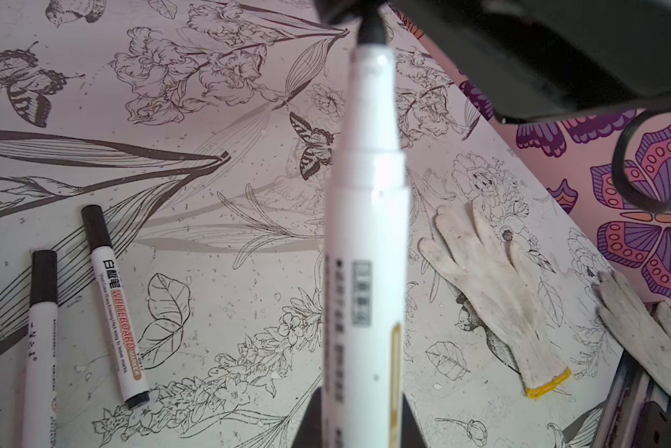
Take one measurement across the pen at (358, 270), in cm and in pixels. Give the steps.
Actual span ≈ 1.3 cm
Opposite edges: (325, 270), (407, 272)
Span in the image = √((407 - 325)² + (272 - 270)²) = 82 px
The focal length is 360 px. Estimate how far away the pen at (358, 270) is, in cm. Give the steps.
Depth = focal length × actual span / span in the image = 360 × 1.3 / 82 = 5.7 cm
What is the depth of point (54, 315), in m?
0.225
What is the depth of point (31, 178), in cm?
26.8
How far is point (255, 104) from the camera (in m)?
0.408
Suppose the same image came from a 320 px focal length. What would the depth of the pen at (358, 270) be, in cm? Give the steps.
Depth = focal length × actual span / span in the image = 320 × 1.3 / 82 = 5.1 cm
